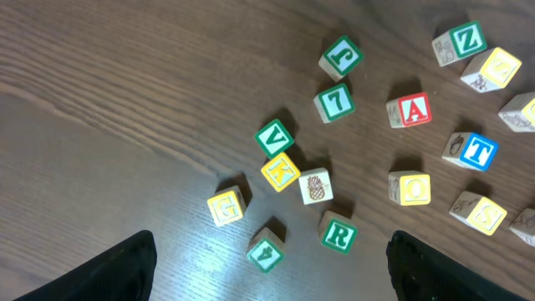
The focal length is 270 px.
Operator: How far should I advance the hand so its fingertips are level with the yellow cube at <281, 172>? Reply in plain English.
Robot: The approach-axis offset between the TCP and the yellow cube at <281, 172> is 16.6 cm.
Operator: Is the pineapple drawing leftward or rightward of the gripper? Reply in plain English.
Robot: Measured against the claw, the pineapple drawing lies right.
Operator: So is the block at <474, 209> left of the fingers, or right of them? Reply in plain English.
Robot: From the hand's current position, the block at <474, 209> is to the right.
Operator: In which lateral direction, left or right, does the yellow cube at <281, 172> sit relative to the gripper? Reply in plain English.
Robot: To center on the yellow cube at <281, 172>, the arm must translate right.
